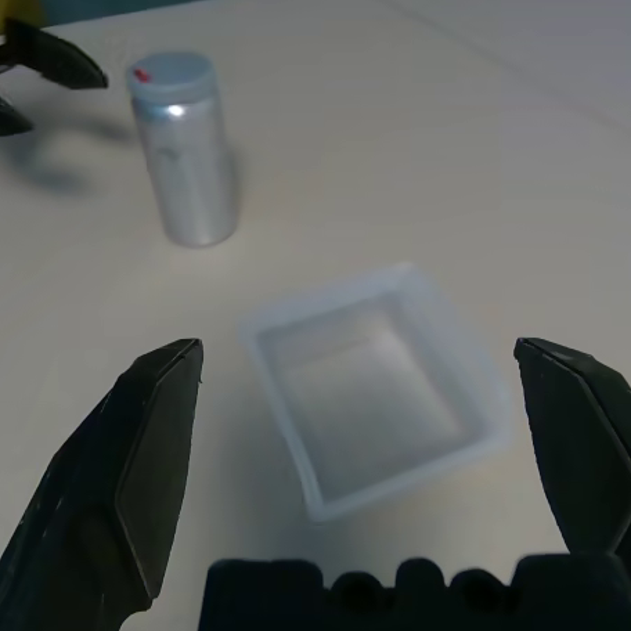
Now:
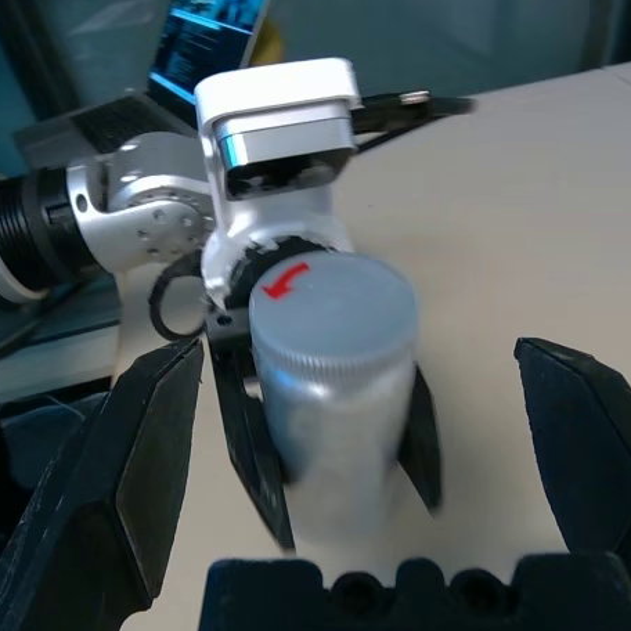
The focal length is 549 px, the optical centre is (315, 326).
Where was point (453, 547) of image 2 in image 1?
[192, 329]
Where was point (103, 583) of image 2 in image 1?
on the gripper
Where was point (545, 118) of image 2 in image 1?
[290, 17]
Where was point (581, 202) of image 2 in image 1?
[312, 82]
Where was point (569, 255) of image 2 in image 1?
[299, 121]
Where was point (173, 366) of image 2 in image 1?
on the gripper
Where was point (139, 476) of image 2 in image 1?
on the gripper
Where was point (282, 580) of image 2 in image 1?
on the gripper
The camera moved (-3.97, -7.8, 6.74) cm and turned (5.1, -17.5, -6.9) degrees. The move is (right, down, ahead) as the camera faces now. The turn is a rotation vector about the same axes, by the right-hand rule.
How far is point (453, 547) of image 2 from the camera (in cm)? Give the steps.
In image 1: (192, 329)
Lens distortion: small
Without the rotation = (192, 329) rotated by (-5.1, 17.5, 6.9) degrees = (359, 373)
Parallax in y = 373 - 547 = -174 px
Pixels from centre = 373 - 326 = 47 px
Depth = (focal length * move down - pixels from centre * move ahead) / parallax = (549 * (-7.8) - 47 * 6.74) / (-174) = (-4282.2 - 316.78) / (-174) = -4598.98 / (-174) = 26.4 cm
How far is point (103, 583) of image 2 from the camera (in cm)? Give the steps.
In image 1: it moves with the camera, so can't triangulate
Estimated depth: about 7.4 cm
